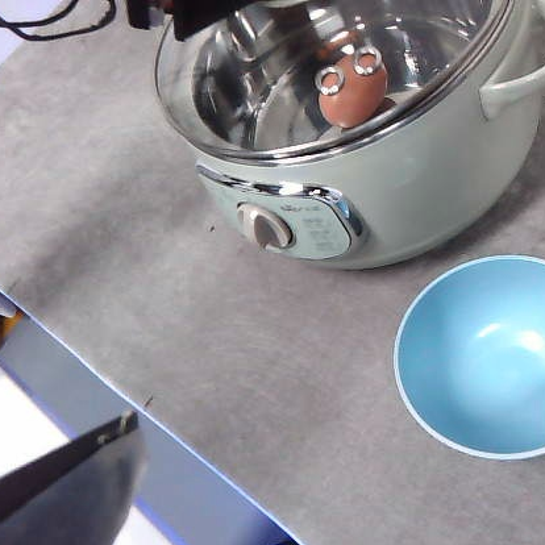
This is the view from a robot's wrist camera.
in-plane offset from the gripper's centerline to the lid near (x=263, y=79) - left by 0.068 m, up by 0.075 m
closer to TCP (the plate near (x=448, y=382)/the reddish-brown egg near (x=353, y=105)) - the plate
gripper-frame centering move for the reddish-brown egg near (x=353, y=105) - right by 0.001 m, up by 0.058 m
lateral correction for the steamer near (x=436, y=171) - right by 0.050 m
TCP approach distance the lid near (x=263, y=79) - 0.383 m
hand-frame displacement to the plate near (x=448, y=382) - right by 0.060 m, down by 0.100 m, forward by 0.212 m
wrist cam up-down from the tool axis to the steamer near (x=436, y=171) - up by 0.025 m
